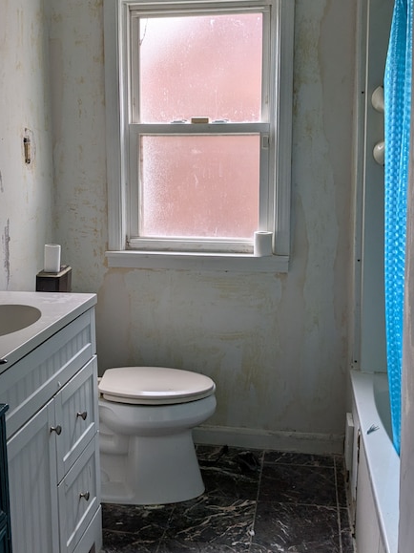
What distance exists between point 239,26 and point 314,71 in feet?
1.30

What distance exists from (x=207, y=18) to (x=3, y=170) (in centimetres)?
112

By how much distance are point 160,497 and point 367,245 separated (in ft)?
4.11

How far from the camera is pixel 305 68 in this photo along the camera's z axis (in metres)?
2.59

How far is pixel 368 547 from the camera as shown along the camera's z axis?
6.23 feet

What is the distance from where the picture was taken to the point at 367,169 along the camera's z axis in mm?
2423

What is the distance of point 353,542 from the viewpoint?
227 cm

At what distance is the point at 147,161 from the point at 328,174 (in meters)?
0.81

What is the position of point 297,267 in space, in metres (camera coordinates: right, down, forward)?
(0.39, -0.04, 2.75)

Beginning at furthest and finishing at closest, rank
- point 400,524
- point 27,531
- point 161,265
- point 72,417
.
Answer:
point 161,265 > point 72,417 > point 27,531 > point 400,524

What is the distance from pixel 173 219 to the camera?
288cm

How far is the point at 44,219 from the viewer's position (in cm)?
276

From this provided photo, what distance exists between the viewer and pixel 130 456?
252cm

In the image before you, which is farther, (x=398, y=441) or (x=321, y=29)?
(x=321, y=29)

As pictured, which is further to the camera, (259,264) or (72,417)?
(259,264)

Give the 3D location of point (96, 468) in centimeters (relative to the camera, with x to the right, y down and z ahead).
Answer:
(-38, 65, 219)

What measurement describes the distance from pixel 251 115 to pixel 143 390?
1257 millimetres

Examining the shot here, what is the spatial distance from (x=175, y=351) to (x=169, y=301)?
0.24 m

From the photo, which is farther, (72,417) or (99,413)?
(99,413)

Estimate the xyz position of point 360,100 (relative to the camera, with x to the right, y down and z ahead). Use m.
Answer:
(0.60, -0.69, 2.44)

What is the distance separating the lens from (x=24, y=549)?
1.62 meters

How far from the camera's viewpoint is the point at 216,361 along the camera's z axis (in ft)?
9.50

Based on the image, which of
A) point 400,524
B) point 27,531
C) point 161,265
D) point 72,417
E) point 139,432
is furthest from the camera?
point 161,265
